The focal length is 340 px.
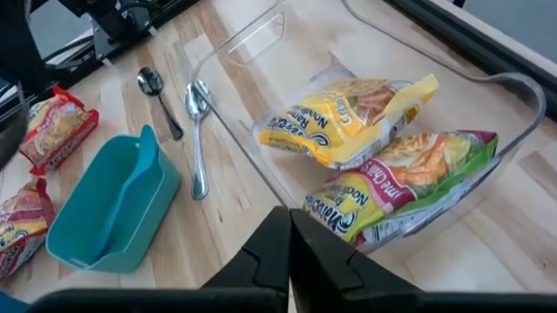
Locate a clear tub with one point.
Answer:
(506, 91)

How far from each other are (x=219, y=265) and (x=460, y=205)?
0.23 metres

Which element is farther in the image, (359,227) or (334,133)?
(334,133)

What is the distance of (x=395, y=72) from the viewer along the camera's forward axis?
38.3cm

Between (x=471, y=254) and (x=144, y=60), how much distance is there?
1.861ft

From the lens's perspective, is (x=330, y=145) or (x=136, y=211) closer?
(x=330, y=145)

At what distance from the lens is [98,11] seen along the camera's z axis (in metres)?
0.59

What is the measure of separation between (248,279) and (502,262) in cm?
26.8

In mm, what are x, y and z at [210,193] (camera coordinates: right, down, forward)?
(-80, 43, 385)

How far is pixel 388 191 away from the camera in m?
0.22

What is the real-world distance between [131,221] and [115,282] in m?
0.07

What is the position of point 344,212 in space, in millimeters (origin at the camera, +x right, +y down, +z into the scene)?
(44, 38, 229)

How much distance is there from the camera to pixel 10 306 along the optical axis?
0.35 m

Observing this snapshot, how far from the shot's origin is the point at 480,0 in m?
1.52

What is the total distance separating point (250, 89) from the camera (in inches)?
17.84

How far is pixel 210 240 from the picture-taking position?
353 millimetres

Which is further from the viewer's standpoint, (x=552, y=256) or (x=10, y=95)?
(x=10, y=95)

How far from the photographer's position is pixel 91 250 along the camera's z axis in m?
0.38
